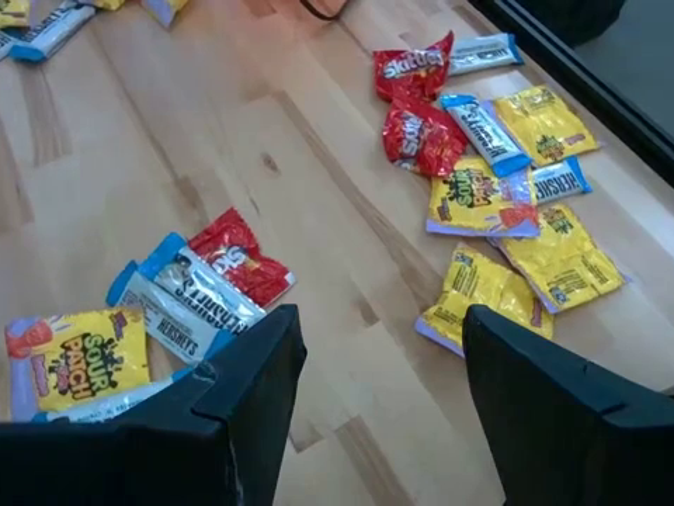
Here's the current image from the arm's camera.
Spin the picture half a turn in its own plane. Which side of the yellow candy packet at (76, 353) is the red candy packet at (410, 70) on then, left or right?
Answer: left
Suppose the yellow candy packet at (76, 353) is to be moved into the red candy packet at (410, 70)'s column of the photo. Is the needed shift toward the left?
Answer: no
If paint floods the photo upward from the bottom, does the yellow candy packet at (76, 353) stay clear of it longer than the red candy packet at (410, 70)?
Answer: no
